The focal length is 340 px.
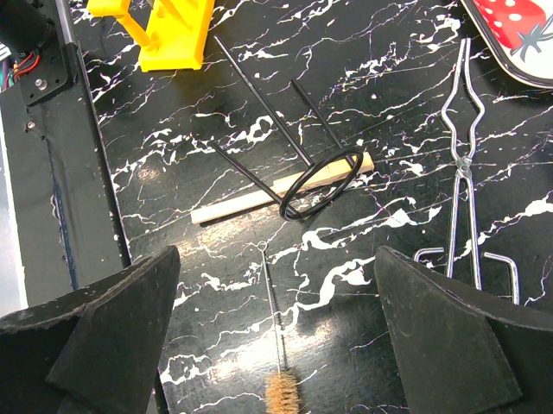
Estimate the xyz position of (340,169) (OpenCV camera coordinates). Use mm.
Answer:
(53, -36, 296)

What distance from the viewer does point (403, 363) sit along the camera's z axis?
115mm

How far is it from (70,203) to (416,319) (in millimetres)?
394

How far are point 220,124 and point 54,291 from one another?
25.0cm

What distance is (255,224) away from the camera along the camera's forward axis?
0.321 m

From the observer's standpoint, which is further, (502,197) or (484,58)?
(484,58)

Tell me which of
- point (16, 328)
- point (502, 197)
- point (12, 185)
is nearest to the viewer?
point (16, 328)

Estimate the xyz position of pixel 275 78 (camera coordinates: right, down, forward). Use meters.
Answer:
(-0.005, -0.140, 0.355)

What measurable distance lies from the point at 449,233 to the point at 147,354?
24.9cm

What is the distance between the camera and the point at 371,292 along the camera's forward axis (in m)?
0.281

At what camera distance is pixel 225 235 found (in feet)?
1.069

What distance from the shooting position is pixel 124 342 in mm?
97

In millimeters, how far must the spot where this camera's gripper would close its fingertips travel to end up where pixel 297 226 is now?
162

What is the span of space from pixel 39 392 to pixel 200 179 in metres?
0.293

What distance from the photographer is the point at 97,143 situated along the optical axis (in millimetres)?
394

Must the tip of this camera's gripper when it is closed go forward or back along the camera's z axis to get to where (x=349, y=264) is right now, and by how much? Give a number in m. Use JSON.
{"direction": "forward", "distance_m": 0.142}

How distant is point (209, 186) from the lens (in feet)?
1.125

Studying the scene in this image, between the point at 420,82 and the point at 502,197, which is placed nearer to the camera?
the point at 502,197

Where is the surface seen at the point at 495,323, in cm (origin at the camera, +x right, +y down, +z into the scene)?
(4.3, 2.2, 6.6)

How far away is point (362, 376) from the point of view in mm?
267

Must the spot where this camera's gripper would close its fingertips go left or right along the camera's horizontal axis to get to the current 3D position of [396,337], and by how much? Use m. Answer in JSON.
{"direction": "right", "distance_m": 0.044}

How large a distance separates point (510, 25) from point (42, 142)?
51.8cm

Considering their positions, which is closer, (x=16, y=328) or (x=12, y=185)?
(x=16, y=328)

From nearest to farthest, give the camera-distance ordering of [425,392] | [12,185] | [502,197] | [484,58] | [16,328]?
[16,328] → [425,392] → [502,197] → [484,58] → [12,185]

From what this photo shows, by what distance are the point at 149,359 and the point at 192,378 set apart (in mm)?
214

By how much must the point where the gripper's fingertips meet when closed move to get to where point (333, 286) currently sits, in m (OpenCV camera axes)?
(0.047, 0.046, 0.141)

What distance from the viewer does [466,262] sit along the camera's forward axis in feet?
0.882
